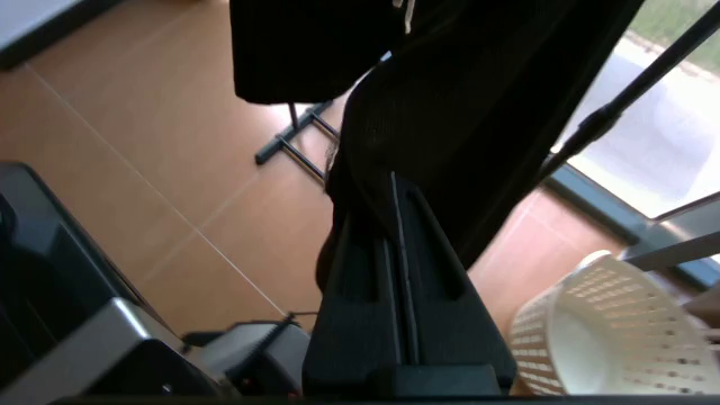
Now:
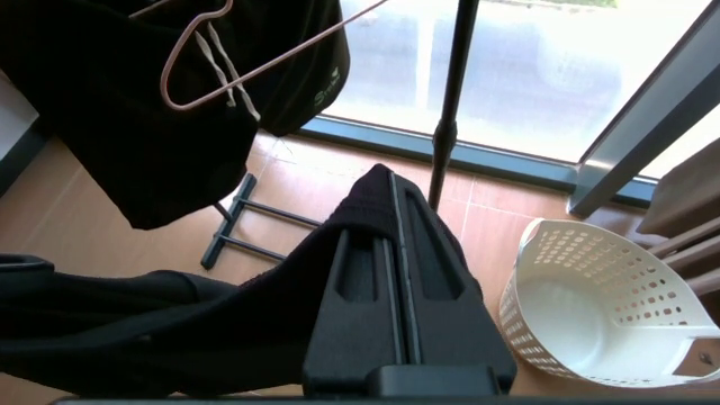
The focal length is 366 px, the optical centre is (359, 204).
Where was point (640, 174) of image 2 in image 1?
[711, 258]
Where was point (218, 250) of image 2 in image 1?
[274, 151]
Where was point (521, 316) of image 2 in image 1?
[545, 331]
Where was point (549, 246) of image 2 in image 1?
[593, 283]
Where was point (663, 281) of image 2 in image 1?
[695, 362]
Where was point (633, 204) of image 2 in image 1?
[689, 282]
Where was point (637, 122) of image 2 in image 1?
out of view
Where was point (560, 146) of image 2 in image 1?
[639, 197]
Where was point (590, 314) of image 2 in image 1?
[596, 361]
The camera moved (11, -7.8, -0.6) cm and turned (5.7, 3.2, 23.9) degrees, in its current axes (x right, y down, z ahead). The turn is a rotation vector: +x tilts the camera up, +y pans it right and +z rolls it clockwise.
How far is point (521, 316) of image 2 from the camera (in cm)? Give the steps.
Match in image 1: (545, 331)
Lens distortion: small
With the camera's turn undone = (545, 331) rotated by (-5.7, -3.2, -23.9) degrees = (568, 284)
Parallax in x = 568 − 521 = 47 px
Pixels from centre = 568 − 359 = 209 px
Depth = (focal length × move right − pixels from centre × move ahead) / parallax = (366 × 11 − 209 × (-0.6)) / 47 = (4026 − (-125.4)) / 47 = 4151.4 / 47 = 88.3 cm
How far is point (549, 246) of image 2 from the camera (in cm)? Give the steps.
Match in image 1: (593, 283)
Lens distortion: small
With the camera's turn undone = (593, 283) rotated by (-5.7, -3.2, -23.9) degrees = (587, 221)
Parallax in x = 587 − 549 = 38 px
Pixels from centre = 587 − 359 = 228 px
Depth = (focal length × move right − pixels from centre × move ahead) / parallax = (366 × 11 − 228 × (-0.6)) / 38 = (4026 − (-136.8)) / 38 = 4162.8 / 38 = 109.5 cm
